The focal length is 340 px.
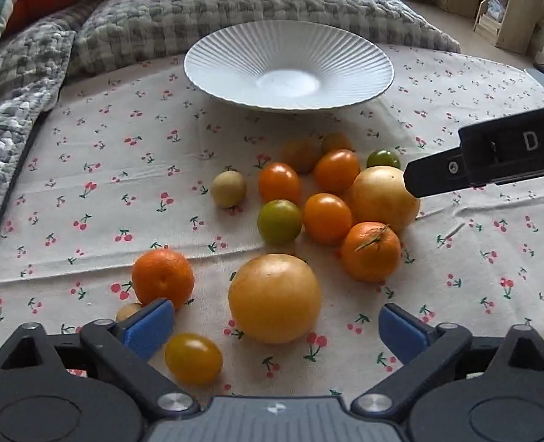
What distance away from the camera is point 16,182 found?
0.860 ft

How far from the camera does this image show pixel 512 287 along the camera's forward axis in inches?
8.14

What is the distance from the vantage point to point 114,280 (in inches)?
8.26

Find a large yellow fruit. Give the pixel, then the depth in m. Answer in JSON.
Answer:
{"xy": [275, 299], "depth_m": 0.170}

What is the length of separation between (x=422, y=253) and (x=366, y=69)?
0.21 meters

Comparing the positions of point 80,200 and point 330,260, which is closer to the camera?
point 330,260

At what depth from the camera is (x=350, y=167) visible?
24.0cm

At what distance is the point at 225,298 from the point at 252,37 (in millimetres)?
313

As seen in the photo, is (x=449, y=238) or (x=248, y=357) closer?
(x=248, y=357)

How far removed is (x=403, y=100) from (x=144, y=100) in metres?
0.29

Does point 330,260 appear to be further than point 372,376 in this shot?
Yes

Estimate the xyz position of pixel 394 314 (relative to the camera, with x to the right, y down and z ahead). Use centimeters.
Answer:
(4.8, 3.6, 12.2)

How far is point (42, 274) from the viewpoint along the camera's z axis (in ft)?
0.68

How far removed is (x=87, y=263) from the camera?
0.21 metres

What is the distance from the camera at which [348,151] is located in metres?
0.25

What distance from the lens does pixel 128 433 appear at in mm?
48

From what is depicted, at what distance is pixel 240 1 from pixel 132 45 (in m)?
0.15

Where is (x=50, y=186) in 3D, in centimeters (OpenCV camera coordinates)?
(-20.3, -3.3, 26.2)

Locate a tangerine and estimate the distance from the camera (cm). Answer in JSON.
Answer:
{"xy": [162, 272], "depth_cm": 18.3}
